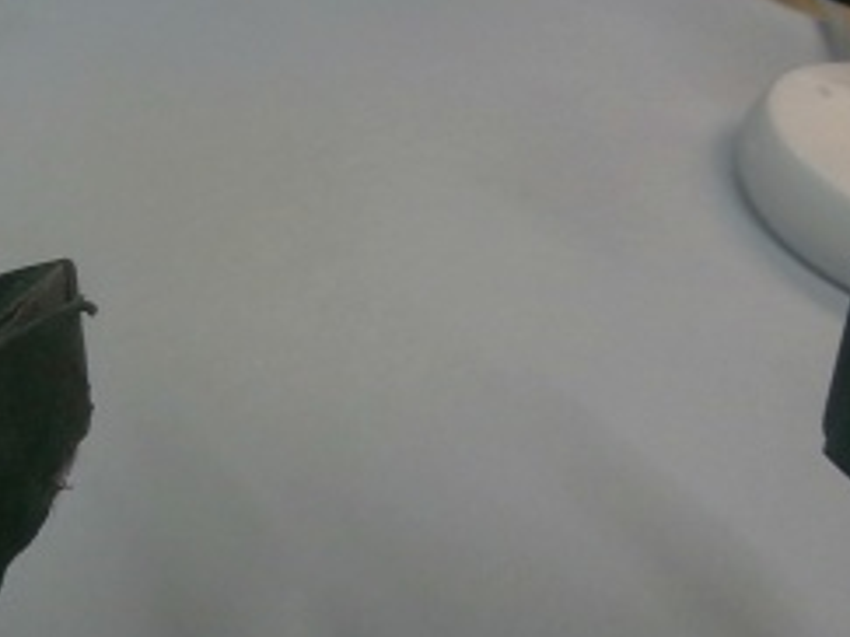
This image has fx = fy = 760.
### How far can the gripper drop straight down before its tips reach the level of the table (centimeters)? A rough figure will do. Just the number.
7

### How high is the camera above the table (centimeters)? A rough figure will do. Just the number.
15

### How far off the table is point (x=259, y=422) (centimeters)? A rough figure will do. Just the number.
0

